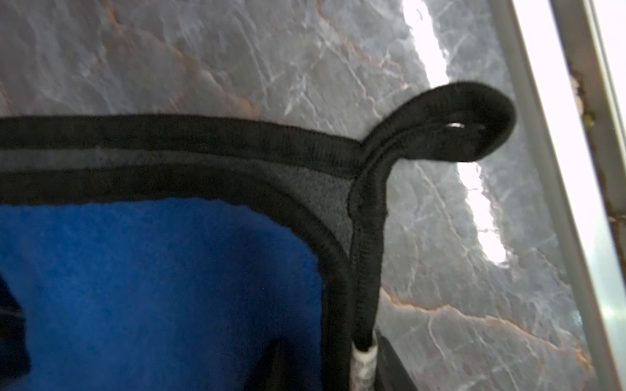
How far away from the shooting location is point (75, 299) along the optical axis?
0.100 metres

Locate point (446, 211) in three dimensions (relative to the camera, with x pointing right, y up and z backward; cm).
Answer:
(4.1, -0.5, -8.5)

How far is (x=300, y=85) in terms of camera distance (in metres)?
0.085

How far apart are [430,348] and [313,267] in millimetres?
48

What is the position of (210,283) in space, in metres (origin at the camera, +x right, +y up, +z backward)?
(-0.033, -0.027, -0.095)

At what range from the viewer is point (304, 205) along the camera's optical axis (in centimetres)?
8.8

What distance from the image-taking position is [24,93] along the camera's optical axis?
0.096m

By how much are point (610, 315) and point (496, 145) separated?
64mm

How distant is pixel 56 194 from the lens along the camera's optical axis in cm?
9.6

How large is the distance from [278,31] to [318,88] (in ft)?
0.062

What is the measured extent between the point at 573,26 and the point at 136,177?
0.437ft

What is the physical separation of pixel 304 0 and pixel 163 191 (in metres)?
0.068

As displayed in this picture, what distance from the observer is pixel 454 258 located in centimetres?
8.8

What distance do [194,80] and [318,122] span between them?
40 millimetres

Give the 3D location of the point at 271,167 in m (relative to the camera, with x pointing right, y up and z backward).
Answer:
(-0.012, 0.008, -0.087)

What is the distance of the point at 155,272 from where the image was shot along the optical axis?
9.6 centimetres

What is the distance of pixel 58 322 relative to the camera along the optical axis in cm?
10.2

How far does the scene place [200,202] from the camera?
91 mm
